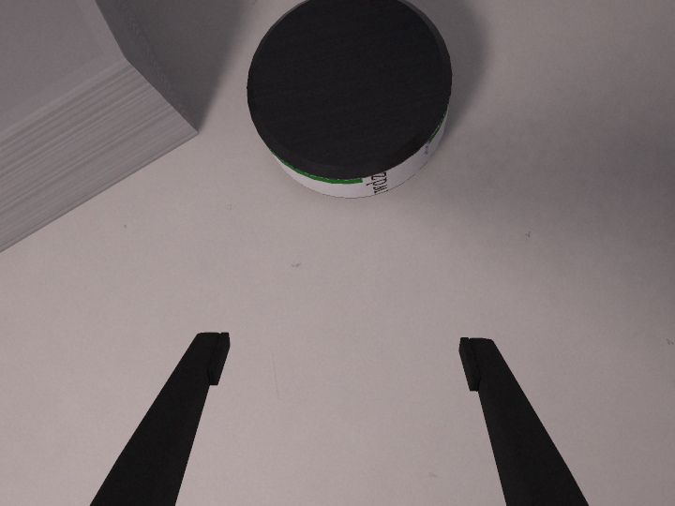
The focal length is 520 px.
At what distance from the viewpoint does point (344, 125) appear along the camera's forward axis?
20.6 cm

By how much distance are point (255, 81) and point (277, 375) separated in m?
0.125

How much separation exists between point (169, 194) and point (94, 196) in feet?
0.126

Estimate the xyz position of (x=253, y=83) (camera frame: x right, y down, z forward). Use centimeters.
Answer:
(-3.5, -7.0, 21.5)

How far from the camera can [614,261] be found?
0.217m

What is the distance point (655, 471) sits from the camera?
0.660 feet

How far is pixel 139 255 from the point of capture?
9.68 inches

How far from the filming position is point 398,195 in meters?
0.234

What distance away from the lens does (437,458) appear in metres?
0.212

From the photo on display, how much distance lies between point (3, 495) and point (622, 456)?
265 millimetres

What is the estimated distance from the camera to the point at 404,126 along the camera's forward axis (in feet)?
0.665

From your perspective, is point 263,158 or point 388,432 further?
point 263,158

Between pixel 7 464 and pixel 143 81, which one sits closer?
pixel 143 81

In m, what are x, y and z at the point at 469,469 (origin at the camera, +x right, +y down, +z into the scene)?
(0.053, 0.088, 0.210)

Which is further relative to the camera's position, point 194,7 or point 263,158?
point 194,7

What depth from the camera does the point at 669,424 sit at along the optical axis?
203mm

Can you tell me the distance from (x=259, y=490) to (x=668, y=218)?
8.12 inches

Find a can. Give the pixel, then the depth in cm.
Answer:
[351,94], 20.8 cm
